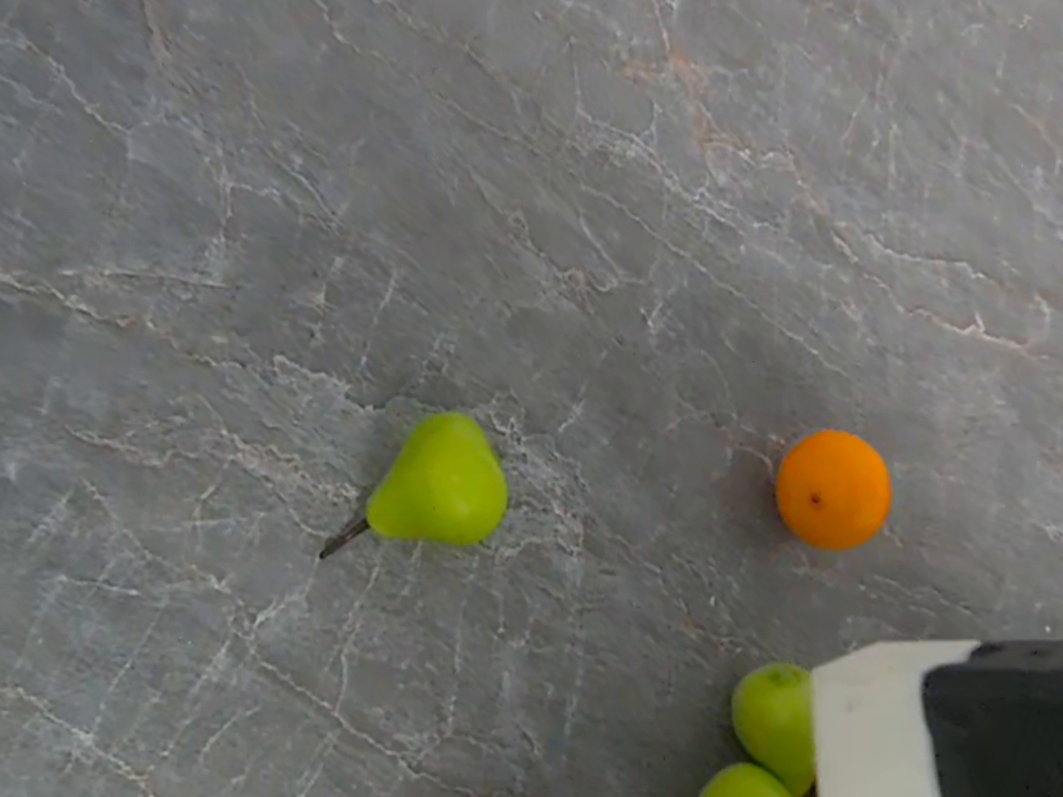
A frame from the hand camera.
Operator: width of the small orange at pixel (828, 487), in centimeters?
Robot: 3 cm
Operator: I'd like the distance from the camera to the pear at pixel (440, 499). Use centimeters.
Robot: 24 cm
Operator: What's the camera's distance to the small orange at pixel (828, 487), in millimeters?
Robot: 302 mm
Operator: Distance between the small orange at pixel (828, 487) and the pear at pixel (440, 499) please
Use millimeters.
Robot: 124 mm
